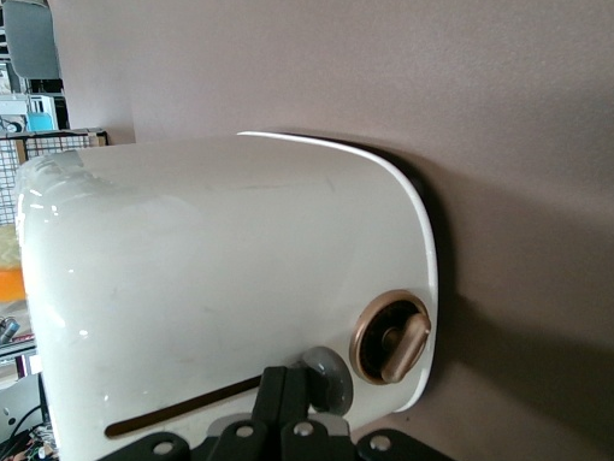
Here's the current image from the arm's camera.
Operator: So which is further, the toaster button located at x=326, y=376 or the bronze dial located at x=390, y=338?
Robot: the bronze dial
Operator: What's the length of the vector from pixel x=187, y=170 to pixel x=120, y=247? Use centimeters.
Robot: roughly 5.3 cm
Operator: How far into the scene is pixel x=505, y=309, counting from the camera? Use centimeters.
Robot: roughly 18.7 cm
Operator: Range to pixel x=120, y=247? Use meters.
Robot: roughly 0.144 m
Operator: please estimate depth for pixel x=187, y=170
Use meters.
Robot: roughly 0.186 m
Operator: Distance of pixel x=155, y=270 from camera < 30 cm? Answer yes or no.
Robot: yes
